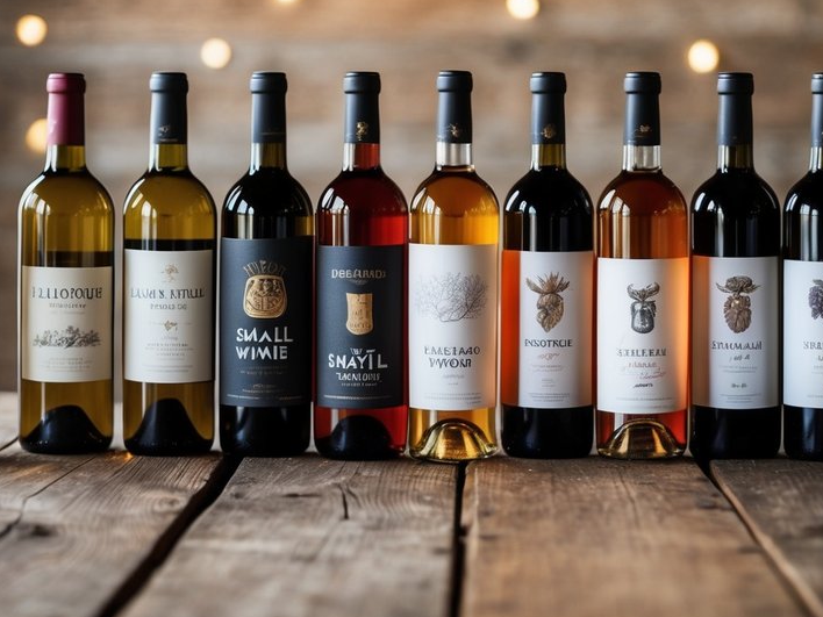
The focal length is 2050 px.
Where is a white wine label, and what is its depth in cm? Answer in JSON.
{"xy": [452, 327], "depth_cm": 157.8}
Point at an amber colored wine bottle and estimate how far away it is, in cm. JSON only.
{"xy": [452, 291], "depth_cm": 158.2}
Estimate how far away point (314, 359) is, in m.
1.617
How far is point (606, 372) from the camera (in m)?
1.598
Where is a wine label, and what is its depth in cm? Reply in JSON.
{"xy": [266, 322], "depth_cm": 159.9}
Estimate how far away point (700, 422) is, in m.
1.628
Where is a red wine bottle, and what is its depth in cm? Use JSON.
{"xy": [362, 295], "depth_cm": 159.5}
